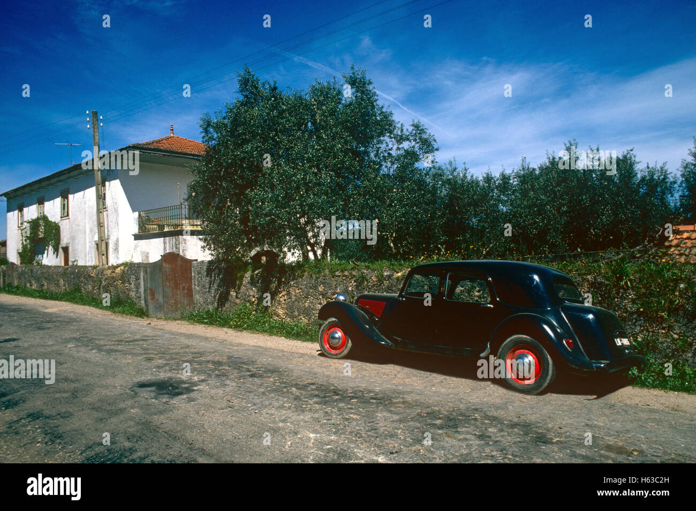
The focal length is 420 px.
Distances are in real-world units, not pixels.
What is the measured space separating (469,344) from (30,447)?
15.9 ft

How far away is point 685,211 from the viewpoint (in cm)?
2267

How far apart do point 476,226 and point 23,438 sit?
13558 millimetres

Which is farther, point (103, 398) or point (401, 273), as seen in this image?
point (401, 273)

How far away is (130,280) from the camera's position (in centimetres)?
1560

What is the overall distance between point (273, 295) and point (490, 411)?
7.58m

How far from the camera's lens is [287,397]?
198 inches

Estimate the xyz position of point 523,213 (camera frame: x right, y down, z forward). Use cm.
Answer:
(620, -148, 1489)

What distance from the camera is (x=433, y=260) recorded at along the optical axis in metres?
9.06

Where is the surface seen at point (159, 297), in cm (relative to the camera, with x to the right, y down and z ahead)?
(-609, 134, 1367)

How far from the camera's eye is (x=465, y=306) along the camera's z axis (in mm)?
5812

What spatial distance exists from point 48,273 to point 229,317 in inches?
605

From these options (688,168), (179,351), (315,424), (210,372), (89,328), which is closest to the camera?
(315,424)

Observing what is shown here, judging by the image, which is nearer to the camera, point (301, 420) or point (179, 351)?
point (301, 420)

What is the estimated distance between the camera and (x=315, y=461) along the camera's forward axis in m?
3.28

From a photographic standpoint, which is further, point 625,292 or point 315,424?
point 625,292

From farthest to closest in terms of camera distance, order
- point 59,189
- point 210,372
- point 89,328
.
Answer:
point 59,189, point 89,328, point 210,372

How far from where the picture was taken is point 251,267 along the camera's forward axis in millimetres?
11898

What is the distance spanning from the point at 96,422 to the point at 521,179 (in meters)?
15.5

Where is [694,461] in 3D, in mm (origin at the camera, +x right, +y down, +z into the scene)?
(2773, 1647, 3381)

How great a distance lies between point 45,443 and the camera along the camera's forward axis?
3734 mm

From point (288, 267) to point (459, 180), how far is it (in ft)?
24.6
